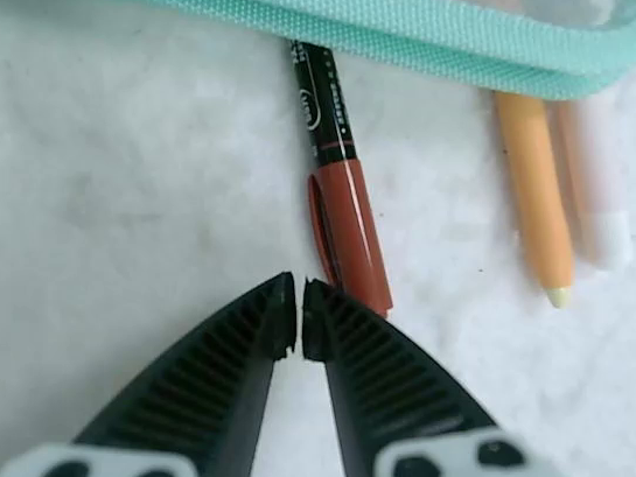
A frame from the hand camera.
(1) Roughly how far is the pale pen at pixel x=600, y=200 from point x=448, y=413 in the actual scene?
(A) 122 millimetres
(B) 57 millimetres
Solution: (A) 122 millimetres
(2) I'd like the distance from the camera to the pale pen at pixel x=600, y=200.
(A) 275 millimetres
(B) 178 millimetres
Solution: (B) 178 millimetres
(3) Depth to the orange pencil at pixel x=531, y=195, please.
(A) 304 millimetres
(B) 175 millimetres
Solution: (B) 175 millimetres
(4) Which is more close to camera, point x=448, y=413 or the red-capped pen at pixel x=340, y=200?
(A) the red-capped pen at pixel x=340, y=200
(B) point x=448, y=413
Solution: (B) point x=448, y=413
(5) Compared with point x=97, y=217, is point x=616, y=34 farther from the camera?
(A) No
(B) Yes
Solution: (A) No
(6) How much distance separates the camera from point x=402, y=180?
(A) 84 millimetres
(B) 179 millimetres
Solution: (B) 179 millimetres
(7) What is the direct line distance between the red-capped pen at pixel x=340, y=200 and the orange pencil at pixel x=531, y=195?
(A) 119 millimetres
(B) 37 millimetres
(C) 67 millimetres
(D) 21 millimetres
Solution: (C) 67 millimetres
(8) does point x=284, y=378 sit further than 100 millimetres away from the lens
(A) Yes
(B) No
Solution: (A) Yes
